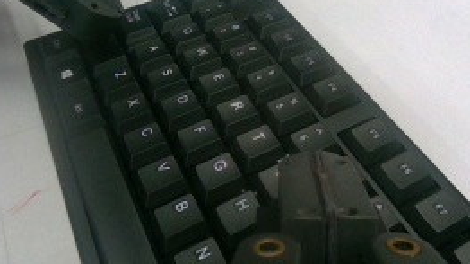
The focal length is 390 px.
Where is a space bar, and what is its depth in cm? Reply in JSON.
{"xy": [128, 261], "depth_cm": 12.6}
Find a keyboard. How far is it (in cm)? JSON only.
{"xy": [212, 92], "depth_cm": 16.5}
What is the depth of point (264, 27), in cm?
19.0
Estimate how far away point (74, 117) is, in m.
0.161
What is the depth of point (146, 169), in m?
0.144
